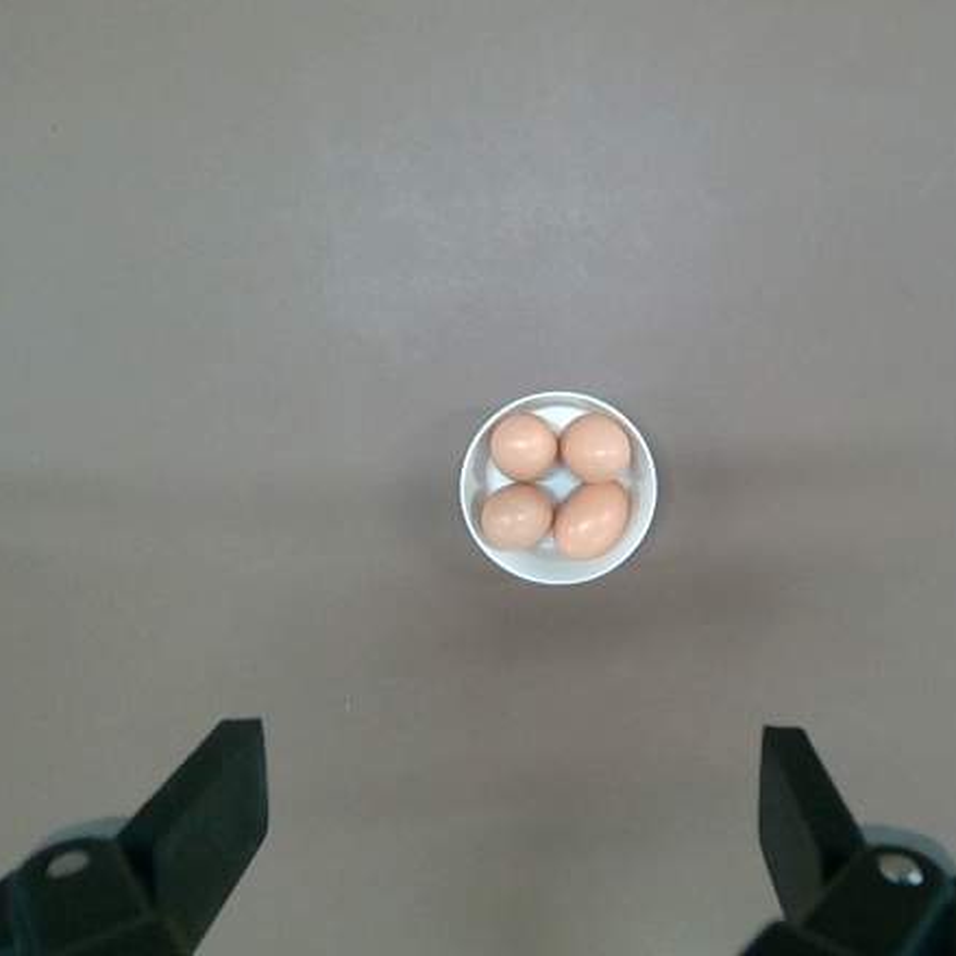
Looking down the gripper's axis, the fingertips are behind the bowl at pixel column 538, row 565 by thirty-six centimetres.
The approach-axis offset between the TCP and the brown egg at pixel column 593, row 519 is thirty-five centimetres.
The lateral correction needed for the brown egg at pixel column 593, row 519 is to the right.
